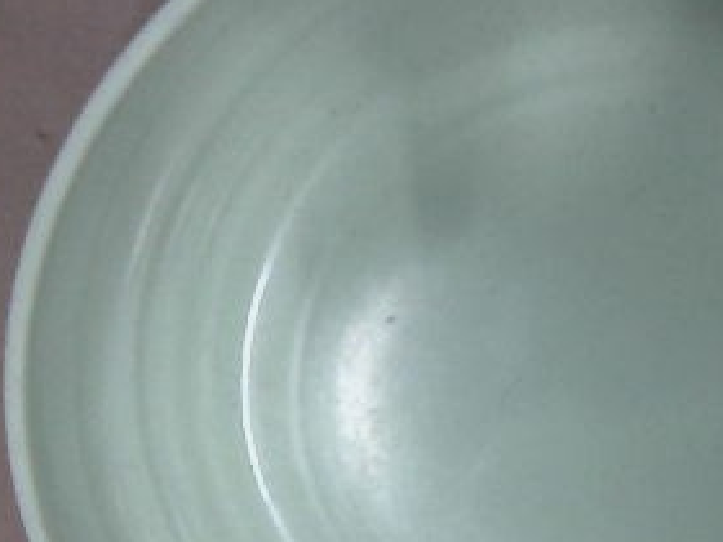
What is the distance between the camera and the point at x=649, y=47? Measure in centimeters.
approximately 17.5 centimeters
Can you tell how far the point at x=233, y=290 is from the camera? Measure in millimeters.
approximately 196 millimeters
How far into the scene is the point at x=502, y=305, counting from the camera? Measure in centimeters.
approximately 19.5 centimeters
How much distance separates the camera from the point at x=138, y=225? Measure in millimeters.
approximately 186 millimeters
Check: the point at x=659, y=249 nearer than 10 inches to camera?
yes
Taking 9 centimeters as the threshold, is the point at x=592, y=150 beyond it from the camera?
yes
